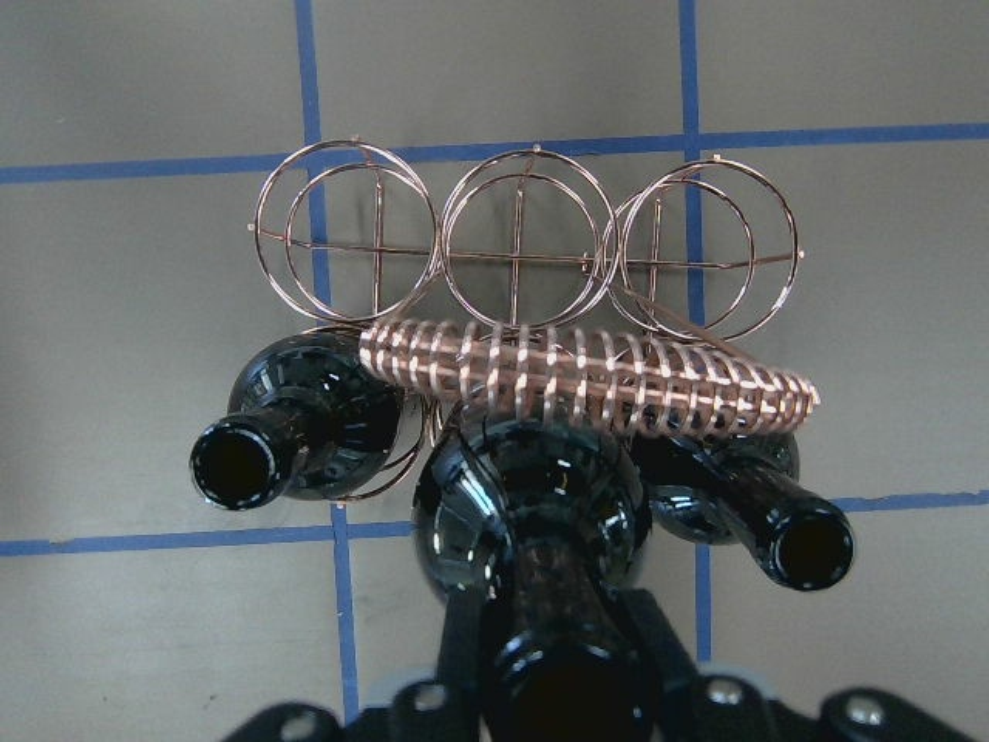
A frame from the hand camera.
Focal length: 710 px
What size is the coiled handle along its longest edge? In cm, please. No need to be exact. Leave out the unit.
9
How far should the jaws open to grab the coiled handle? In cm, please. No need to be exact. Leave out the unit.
2
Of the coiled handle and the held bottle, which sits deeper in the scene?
held bottle
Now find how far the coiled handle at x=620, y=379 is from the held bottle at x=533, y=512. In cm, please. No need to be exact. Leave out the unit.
6
